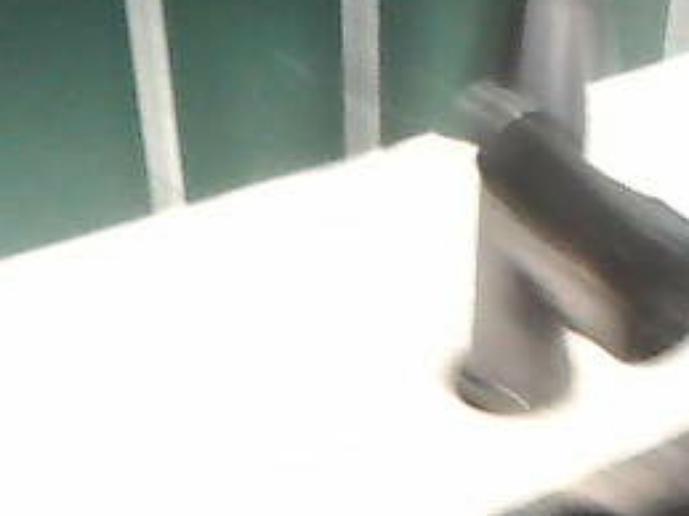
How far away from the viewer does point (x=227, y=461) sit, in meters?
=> Approximately 0.385 meters.
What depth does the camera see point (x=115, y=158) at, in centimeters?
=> The camera is 38.6 centimeters from point (x=115, y=158).
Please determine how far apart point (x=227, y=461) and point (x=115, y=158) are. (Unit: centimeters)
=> Approximately 10.4 centimeters.
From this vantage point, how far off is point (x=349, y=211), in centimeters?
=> Its depth is about 42.8 centimeters.
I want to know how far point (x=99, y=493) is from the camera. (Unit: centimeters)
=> Its depth is about 37.5 centimeters.
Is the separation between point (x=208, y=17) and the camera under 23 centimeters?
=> no
